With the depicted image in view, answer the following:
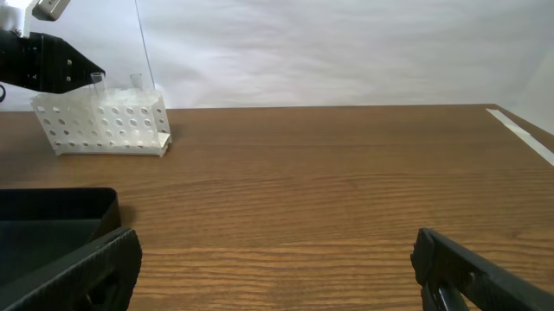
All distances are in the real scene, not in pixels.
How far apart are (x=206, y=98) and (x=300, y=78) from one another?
0.207m

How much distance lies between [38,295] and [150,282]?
244 millimetres

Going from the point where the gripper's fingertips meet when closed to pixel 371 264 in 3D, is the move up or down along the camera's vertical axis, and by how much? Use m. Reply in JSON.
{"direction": "down", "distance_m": 0.080}

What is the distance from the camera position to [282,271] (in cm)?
28.5

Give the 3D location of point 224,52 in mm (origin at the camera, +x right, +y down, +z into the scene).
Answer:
(-102, -213, 567)

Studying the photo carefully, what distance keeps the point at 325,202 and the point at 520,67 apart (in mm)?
588

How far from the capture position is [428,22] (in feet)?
1.815

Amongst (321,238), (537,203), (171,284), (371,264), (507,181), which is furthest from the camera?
(507,181)

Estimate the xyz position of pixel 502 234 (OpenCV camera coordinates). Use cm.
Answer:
(26.5, 8.9, 32.8)

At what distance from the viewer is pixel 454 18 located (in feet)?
1.807

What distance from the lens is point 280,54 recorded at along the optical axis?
57.7 centimetres

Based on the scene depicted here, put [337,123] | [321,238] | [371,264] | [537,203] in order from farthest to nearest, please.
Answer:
[337,123]
[537,203]
[321,238]
[371,264]

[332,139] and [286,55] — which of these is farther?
[286,55]

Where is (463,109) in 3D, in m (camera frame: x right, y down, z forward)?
(0.426, -0.111, 0.638)

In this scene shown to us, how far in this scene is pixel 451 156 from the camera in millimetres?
471

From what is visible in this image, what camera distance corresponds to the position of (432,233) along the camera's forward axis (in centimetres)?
9.0

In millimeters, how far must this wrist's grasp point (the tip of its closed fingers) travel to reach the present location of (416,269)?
49

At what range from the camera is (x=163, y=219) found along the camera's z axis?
0.344 meters

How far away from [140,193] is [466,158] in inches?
20.01

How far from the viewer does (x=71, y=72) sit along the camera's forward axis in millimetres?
371

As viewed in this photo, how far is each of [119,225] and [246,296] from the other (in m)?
0.173

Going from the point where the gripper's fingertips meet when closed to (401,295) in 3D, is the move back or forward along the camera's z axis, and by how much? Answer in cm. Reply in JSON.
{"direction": "forward", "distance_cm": 16.5}

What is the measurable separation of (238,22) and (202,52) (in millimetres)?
92

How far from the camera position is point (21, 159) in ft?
1.486

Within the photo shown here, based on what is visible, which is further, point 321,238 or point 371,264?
point 321,238

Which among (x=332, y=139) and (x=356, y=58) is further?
(x=356, y=58)

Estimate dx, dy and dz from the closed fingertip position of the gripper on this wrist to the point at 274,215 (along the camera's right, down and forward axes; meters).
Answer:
(-0.001, 0.041, 0.254)
